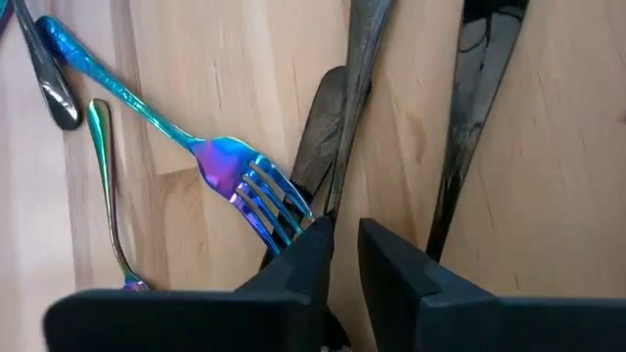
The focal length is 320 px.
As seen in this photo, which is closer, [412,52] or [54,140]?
[412,52]

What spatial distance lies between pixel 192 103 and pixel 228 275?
7.5 cm

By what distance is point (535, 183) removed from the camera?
0.091 metres

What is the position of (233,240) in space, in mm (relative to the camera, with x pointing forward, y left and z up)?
(129, 34, -25)

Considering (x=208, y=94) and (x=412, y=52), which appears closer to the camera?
(x=412, y=52)

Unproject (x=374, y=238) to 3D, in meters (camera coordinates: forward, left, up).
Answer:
(0.085, -0.016, -0.016)

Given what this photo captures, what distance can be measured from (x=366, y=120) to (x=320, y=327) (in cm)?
6.7

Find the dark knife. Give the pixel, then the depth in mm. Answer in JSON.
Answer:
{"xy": [328, 138], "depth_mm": 108}

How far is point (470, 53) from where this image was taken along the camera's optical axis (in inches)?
3.62

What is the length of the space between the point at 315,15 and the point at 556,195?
3.84 inches

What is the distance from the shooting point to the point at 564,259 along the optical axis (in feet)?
0.292

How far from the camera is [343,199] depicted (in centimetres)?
10.9

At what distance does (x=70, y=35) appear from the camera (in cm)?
15.4

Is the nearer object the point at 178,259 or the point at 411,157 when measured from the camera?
the point at 411,157

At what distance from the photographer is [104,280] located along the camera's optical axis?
0.491 ft

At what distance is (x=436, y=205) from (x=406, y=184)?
0.48 inches

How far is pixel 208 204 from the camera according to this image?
13.4 centimetres

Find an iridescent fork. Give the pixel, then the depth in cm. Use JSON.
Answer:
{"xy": [245, 186], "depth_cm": 12.2}

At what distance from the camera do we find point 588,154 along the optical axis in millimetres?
87
